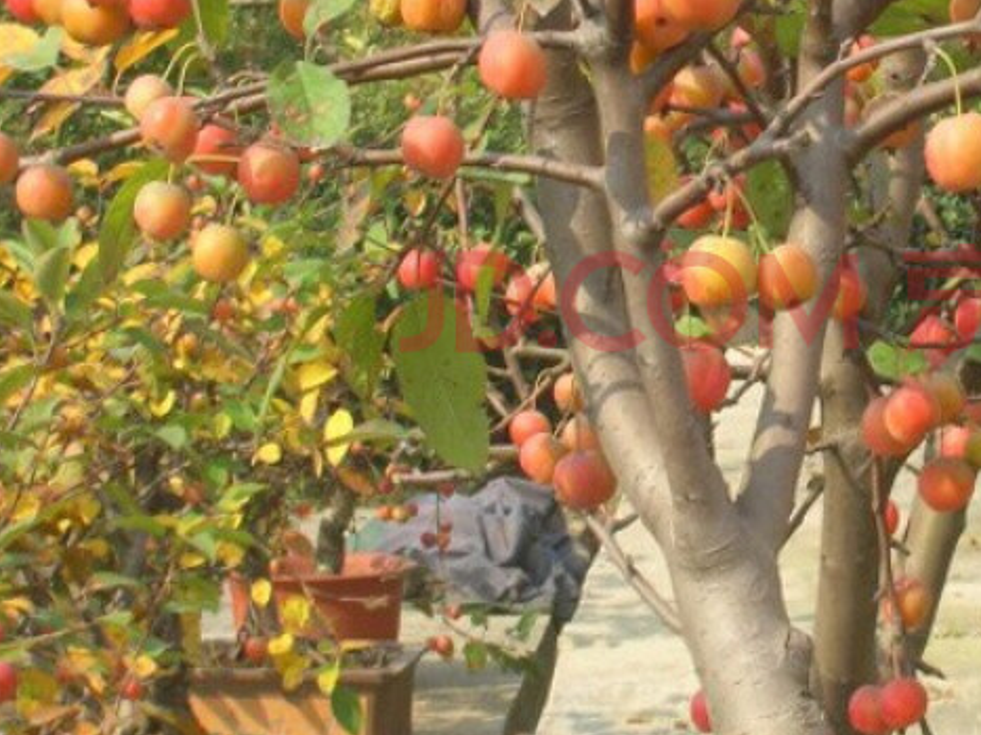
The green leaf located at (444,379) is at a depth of 1.46 m.
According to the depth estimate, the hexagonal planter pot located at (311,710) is 3.34 m from the camera.
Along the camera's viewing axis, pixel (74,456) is 2.48 m out.
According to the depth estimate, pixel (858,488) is 1.71 m from the camera.
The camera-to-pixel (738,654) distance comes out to 1.41 m.
